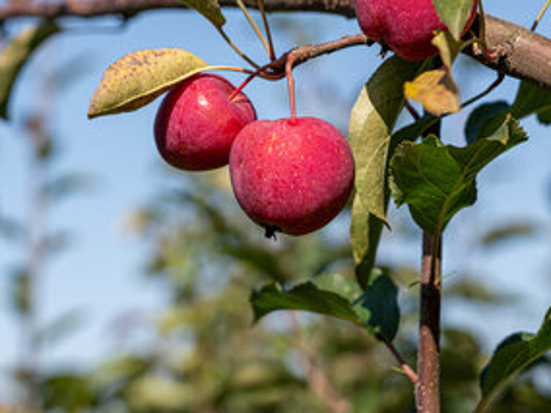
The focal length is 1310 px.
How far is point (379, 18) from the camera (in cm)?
47.7
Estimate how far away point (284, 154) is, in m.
0.507
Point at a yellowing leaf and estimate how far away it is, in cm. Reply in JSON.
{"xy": [142, 80], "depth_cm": 52.6}
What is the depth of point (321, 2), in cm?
58.3
